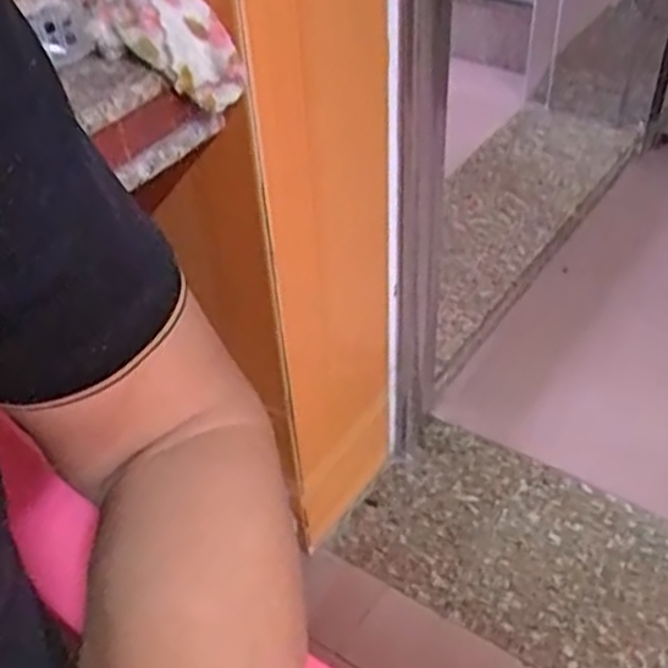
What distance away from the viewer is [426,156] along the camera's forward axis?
0.745 metres

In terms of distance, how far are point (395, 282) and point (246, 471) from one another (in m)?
0.488

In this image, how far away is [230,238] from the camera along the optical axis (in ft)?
2.025

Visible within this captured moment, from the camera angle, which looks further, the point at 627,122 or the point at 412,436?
the point at 627,122

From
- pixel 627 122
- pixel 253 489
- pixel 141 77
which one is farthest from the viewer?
pixel 627 122

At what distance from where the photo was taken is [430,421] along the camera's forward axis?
1.067 meters

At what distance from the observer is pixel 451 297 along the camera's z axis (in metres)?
1.182

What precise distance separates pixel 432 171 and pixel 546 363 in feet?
2.609

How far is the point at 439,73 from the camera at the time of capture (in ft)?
2.196

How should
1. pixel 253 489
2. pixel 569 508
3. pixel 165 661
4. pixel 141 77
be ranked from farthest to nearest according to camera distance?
pixel 569 508
pixel 141 77
pixel 253 489
pixel 165 661

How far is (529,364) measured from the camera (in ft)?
4.701

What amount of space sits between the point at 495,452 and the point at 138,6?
71.5cm

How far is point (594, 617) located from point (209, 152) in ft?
2.058

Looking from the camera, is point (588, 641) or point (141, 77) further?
point (588, 641)

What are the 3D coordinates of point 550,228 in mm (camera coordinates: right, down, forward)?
(344, -167, 1294)

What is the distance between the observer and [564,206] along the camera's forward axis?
131.3 cm

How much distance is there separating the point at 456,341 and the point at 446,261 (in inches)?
5.52

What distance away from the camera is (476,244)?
4.020ft

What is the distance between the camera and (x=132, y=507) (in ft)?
1.036

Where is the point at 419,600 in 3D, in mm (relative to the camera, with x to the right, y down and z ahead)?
(93, 290, 884)

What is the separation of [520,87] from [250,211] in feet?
3.010

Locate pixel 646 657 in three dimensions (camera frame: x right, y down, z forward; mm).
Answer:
(319, 330, 825)

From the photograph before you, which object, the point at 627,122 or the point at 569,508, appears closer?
the point at 569,508
